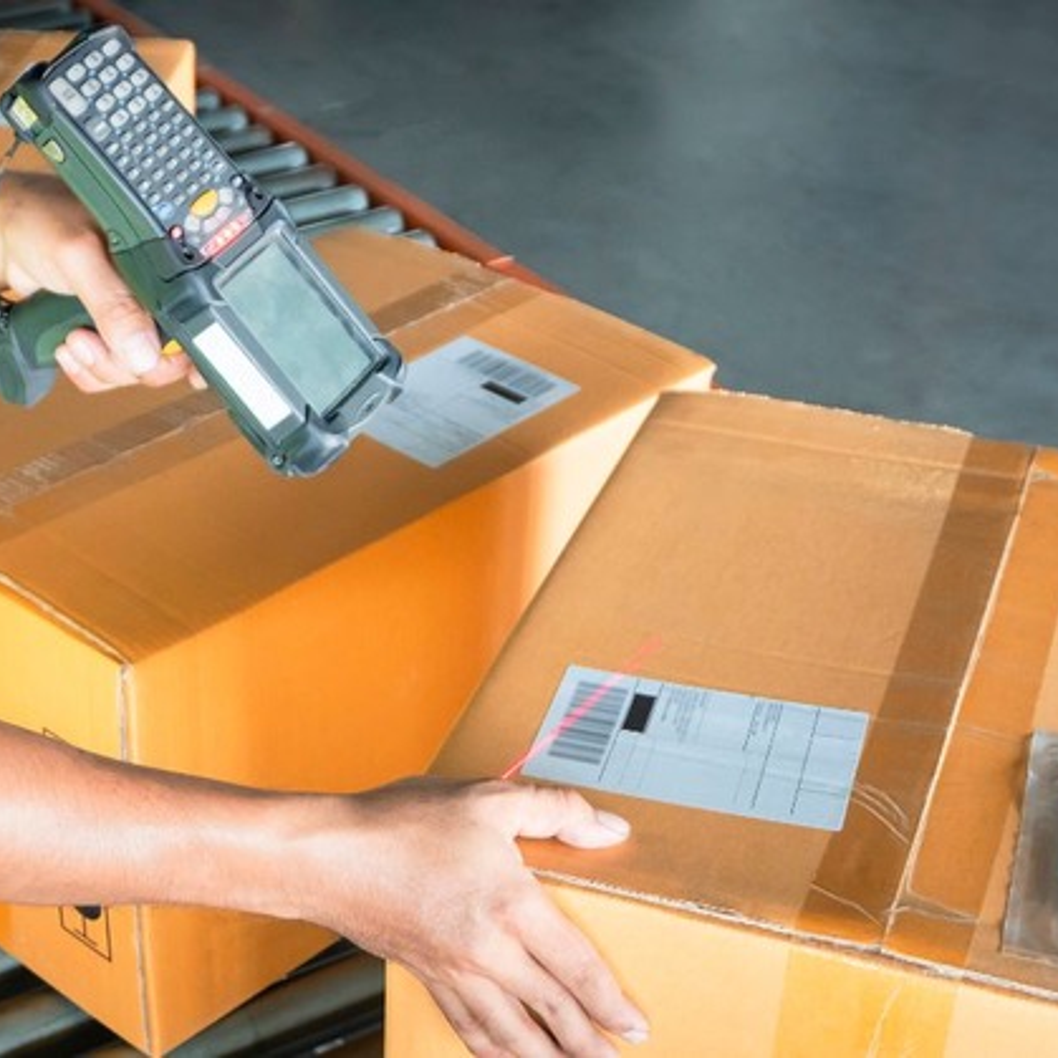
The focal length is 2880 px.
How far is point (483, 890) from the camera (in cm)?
108.5
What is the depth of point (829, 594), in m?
1.214
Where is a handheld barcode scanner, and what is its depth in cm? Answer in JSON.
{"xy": [183, 258], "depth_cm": 123.7}
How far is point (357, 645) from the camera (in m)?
1.329
